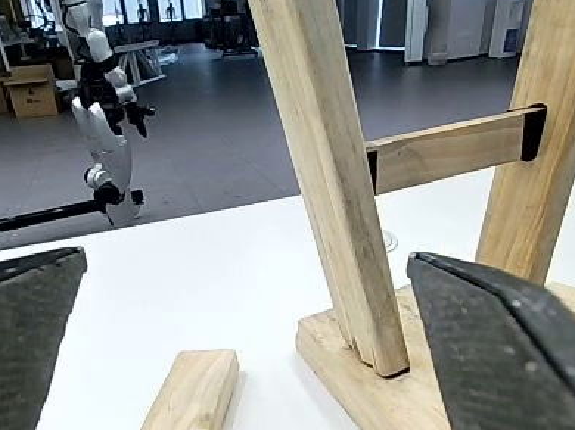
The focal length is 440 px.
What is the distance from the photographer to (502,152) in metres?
0.242

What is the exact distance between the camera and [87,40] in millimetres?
1444

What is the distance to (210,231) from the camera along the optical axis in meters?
0.459

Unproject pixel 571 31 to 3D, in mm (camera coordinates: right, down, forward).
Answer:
(136, -88, 231)

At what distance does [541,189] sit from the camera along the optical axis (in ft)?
0.826

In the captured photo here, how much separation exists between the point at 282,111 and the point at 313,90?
0.094 ft

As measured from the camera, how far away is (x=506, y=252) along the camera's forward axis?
269 millimetres

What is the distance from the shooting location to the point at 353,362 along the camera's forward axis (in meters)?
0.244

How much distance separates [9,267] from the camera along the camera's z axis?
7.3 centimetres

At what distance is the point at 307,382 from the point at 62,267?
0.692 ft

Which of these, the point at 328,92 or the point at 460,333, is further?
the point at 328,92

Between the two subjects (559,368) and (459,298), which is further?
(459,298)

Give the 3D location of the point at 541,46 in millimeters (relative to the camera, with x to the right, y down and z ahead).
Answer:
(130, -86, 246)

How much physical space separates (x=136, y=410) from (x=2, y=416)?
0.684 ft

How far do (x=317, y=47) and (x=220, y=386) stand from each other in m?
0.176

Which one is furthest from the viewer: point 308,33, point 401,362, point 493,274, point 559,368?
point 401,362

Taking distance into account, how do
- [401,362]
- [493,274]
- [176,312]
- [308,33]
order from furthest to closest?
[176,312] → [401,362] → [308,33] → [493,274]

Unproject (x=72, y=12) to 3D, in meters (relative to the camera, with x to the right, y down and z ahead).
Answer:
(-0.673, -0.634, 1.400)

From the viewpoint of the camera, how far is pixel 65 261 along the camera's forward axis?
87mm

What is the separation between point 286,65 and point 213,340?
0.650 ft

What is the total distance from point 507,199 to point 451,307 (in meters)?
0.210

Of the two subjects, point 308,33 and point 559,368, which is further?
point 308,33

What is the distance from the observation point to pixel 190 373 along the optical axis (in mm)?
246
